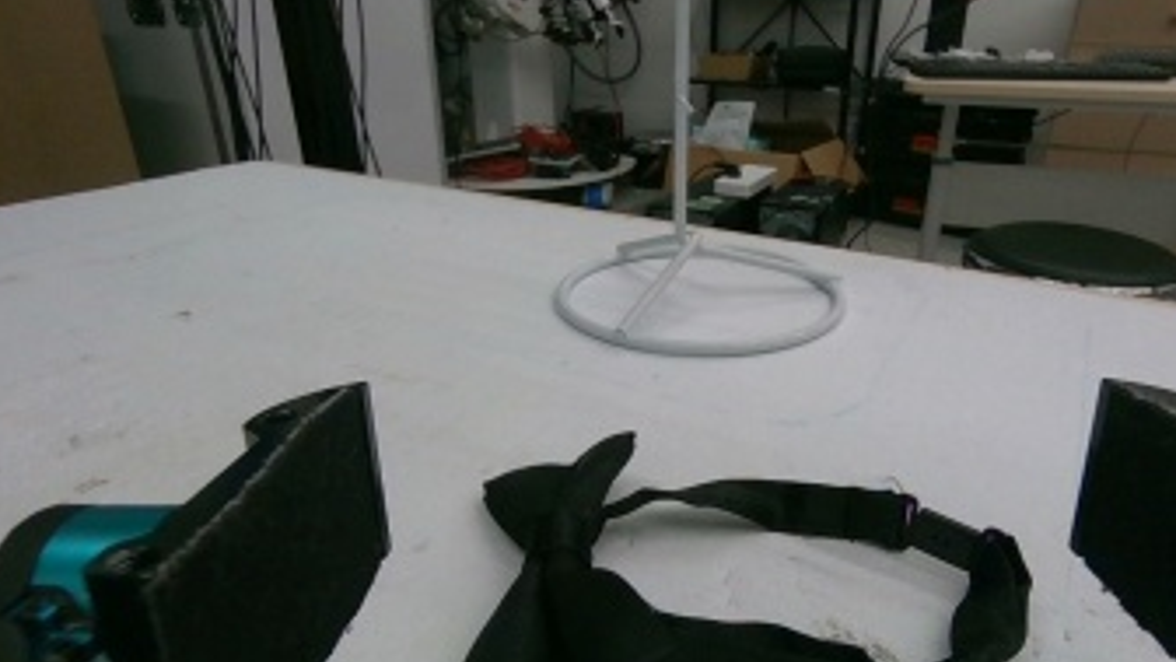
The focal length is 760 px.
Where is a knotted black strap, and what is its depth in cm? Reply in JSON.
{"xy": [579, 649], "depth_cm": 15.0}
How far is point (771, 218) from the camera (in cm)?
177.8
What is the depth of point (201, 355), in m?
0.31
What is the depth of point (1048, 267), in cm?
108.9
